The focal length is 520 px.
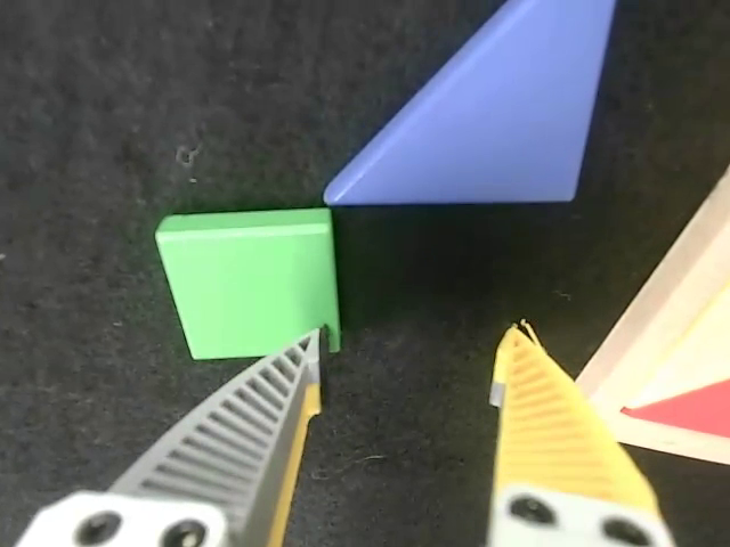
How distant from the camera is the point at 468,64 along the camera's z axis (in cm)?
8.7

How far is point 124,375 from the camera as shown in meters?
0.139

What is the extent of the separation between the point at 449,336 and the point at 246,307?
0.164 ft

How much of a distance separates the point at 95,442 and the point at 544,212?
141mm

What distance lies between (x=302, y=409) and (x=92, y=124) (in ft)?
0.228

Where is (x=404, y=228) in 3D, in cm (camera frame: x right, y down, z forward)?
(1.1, -0.8, 11.1)

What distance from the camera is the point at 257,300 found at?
0.371ft

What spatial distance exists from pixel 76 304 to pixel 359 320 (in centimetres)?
6.8

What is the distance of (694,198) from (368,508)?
0.429 feet

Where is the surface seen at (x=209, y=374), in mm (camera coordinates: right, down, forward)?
(-38, 28, 138)

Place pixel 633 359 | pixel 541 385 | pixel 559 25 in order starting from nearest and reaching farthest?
pixel 559 25 < pixel 541 385 < pixel 633 359

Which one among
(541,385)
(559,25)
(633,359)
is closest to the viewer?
(559,25)

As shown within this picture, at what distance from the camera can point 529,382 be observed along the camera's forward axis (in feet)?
0.341

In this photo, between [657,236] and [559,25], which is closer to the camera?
[559,25]

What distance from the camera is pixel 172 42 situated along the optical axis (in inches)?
3.59

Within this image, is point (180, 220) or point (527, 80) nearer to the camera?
point (527, 80)

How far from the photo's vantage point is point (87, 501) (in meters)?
0.072

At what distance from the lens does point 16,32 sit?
91mm

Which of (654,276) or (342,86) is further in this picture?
(654,276)

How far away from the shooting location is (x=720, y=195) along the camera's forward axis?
0.104 metres

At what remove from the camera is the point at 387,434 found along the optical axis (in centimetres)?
15.0

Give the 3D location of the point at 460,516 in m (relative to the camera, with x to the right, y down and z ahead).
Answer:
(0.036, 0.083, 0.173)

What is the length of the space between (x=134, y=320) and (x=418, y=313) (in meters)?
0.070
